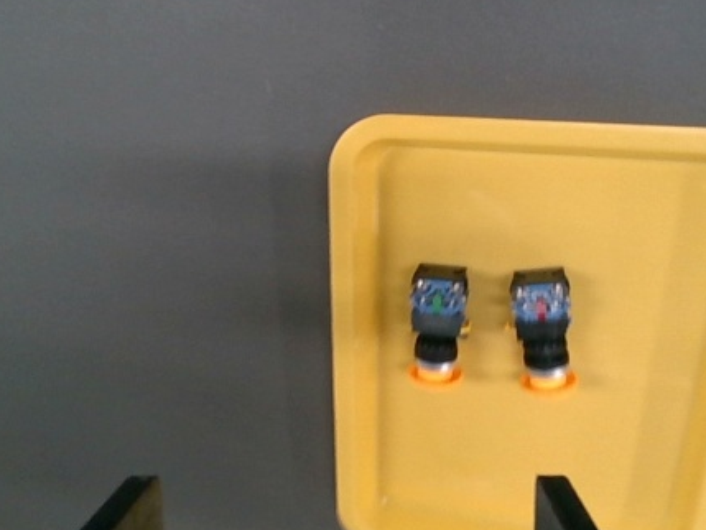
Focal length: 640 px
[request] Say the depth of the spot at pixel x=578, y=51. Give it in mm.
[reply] The camera is 364 mm from the spot at pixel x=578, y=51.
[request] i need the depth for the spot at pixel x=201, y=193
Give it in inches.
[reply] It's 18.1 in away.
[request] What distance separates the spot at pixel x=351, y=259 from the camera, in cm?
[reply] I'd say 41.4 cm.
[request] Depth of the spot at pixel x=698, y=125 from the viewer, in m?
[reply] 0.360 m from the camera.
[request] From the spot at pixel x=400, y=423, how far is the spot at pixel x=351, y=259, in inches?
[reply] Around 5.7 in.
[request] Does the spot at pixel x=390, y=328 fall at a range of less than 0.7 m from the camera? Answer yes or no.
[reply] yes
